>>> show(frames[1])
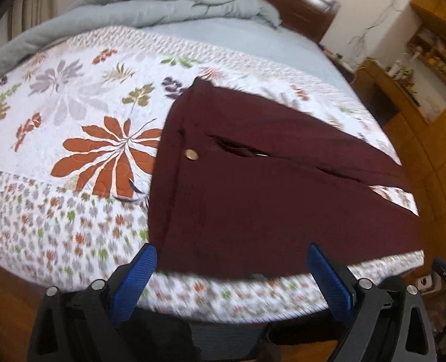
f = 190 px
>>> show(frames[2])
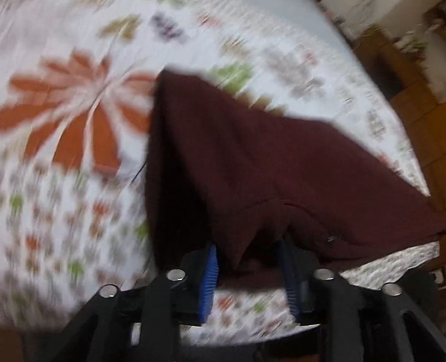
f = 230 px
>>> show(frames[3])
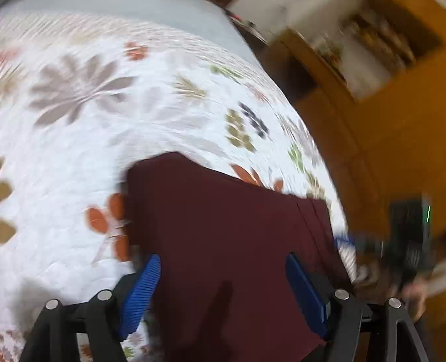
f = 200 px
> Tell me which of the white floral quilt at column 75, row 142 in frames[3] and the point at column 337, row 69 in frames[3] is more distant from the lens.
I'd go with the point at column 337, row 69 in frames[3].
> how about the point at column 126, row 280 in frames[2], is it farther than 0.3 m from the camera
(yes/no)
No
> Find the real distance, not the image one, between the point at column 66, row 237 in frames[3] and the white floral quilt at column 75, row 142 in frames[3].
Estimated: 0.103 m.
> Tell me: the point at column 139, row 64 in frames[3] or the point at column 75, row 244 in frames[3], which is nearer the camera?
The point at column 75, row 244 in frames[3] is nearer.
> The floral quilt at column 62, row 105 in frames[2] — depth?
Close to 0.159 m.
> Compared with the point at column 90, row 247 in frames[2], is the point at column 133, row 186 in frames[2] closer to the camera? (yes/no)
No
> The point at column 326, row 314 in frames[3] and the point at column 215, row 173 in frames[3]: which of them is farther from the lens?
The more distant is the point at column 215, row 173 in frames[3].
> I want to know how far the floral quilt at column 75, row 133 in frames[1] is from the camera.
0.230 m.
